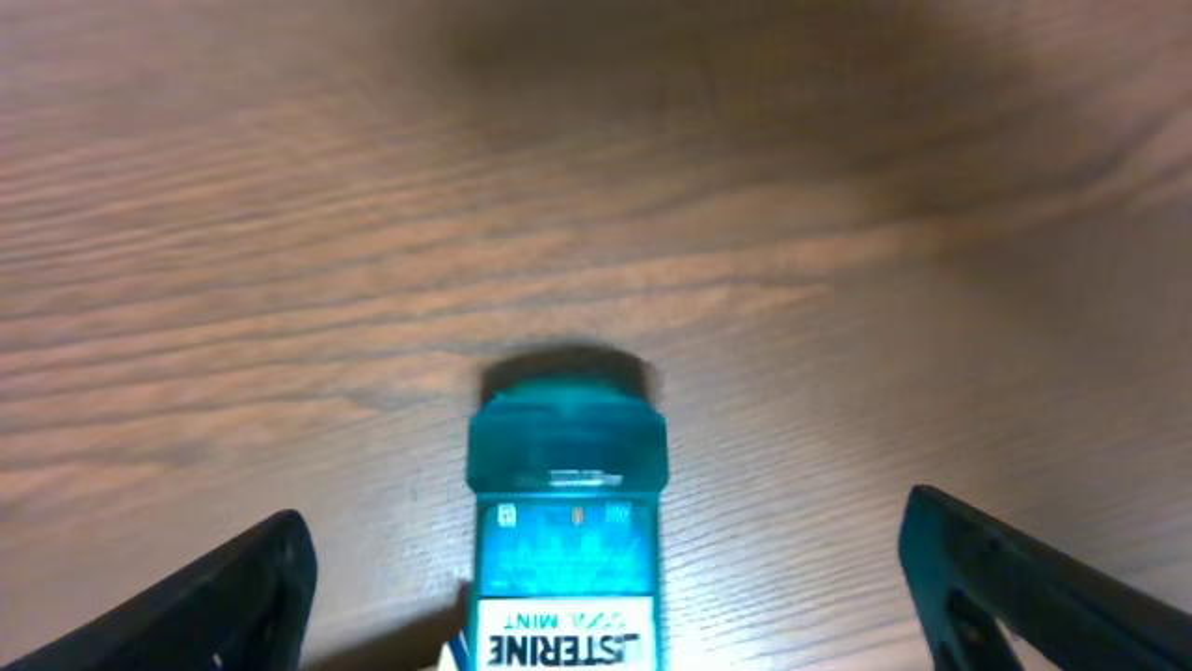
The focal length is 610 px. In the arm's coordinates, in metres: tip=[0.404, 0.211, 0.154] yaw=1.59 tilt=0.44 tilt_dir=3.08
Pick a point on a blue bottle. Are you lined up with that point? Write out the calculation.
Blue bottle: at (568, 427)
Where the gripper would land: (578, 429)
Error right in the image ≈ -0.004 m
Error up in the image ≈ 0.001 m
Image right, in the arm's axes = (cos(yaw), sin(yaw)) = (cos(1.59), sin(1.59)) = (-0.019, 1.000)
Image up, in the arm's axes = (-sin(yaw), cos(yaw)) = (-1.000, -0.019)
Move = error right × image right + error up × image up = -0.004 × (-0.019, 1.000) + 0.001 × (-1.000, -0.019) = (-0.001, -0.004) m
Goal = tip + move = (0.404, 0.211) + (-0.001, -0.004) = (0.403, 0.207) m
Length of the move = √((-0.001)² + (-0.004)²) = 0.004 m
Lined up (within 0.02 m)? 0.004 < 0.02, so yes
